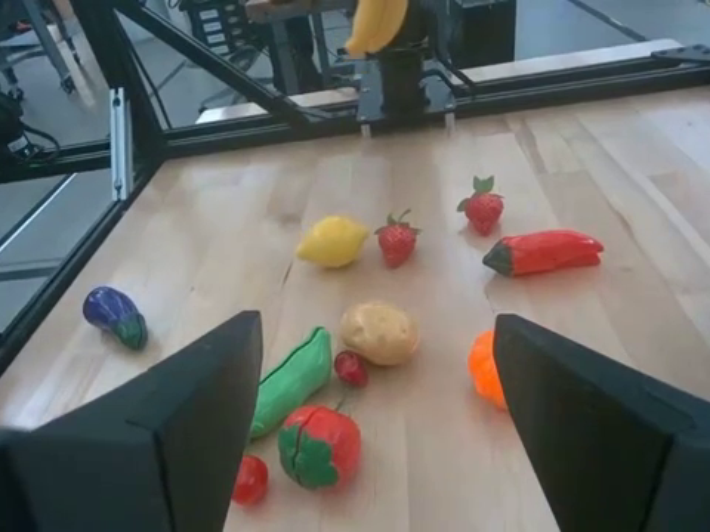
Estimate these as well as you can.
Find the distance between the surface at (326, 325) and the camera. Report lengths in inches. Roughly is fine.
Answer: 15
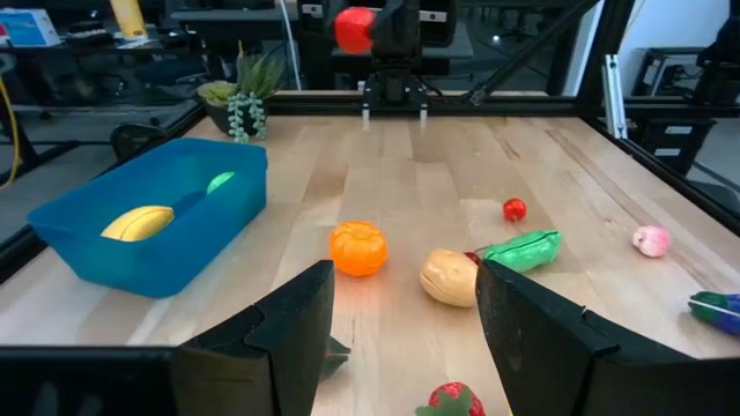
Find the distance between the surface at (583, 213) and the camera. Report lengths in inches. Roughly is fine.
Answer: 17
